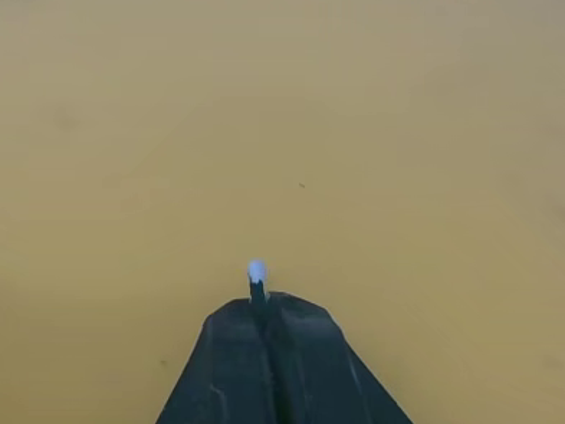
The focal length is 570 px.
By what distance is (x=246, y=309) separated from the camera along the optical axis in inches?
3.42

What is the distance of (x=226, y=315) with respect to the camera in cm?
8.4

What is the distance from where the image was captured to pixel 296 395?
0.07 metres

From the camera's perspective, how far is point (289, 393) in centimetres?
6.8

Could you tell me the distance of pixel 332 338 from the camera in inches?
3.05

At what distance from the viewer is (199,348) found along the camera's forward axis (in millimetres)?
76

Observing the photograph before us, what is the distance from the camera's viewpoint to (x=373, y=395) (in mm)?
70

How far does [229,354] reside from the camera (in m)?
0.07

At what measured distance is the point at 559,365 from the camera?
0.392 feet
